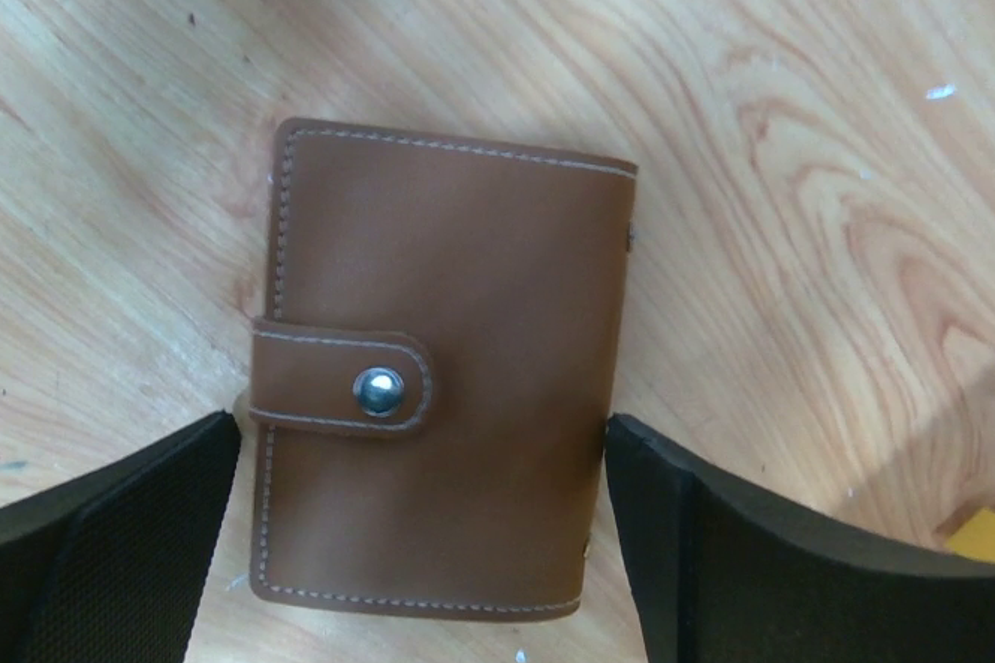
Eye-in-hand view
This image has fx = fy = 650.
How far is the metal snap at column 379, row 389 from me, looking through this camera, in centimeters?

Around 12.9 cm.

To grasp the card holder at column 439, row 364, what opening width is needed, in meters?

Maybe 0.077 m.

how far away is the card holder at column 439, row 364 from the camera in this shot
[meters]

Depth: 0.132 m.

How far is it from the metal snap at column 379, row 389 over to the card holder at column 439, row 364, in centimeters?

~1.3 cm

